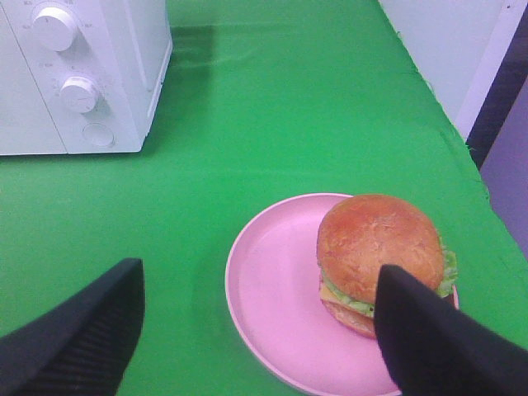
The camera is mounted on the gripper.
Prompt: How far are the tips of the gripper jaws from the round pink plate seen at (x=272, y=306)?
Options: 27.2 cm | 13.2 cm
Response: 27.2 cm

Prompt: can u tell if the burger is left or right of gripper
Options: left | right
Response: right

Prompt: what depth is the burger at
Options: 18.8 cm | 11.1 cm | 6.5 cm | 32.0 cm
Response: 32.0 cm

